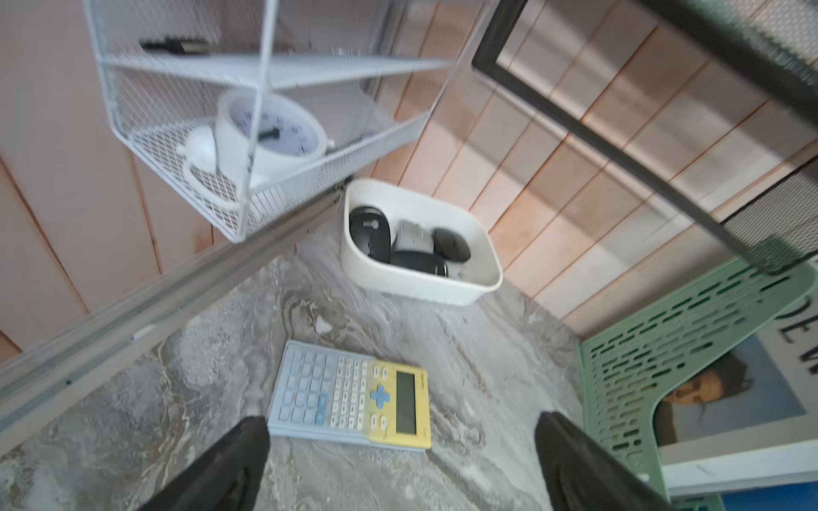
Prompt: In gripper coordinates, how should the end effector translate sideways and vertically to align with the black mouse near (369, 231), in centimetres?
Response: The in-plane displacement from the gripper axis to the black mouse near (369, 231) amounts to 4.3 centimetres to the left and 5.1 centimetres down.

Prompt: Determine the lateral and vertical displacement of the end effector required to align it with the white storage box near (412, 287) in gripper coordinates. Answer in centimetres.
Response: Move the gripper 1.4 centimetres to the right and 11.7 centimetres down.

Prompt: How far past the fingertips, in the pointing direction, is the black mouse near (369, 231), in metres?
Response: About 0.292 metres, forward only.

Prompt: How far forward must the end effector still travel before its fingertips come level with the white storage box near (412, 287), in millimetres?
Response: Roughly 269 millimetres ahead of the tips.

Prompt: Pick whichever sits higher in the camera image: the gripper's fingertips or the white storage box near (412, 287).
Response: In the camera image, the white storage box near (412, 287) appears higher than the gripper's fingertips.

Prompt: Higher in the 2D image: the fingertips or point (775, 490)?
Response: The fingertips are higher in the 2D image.

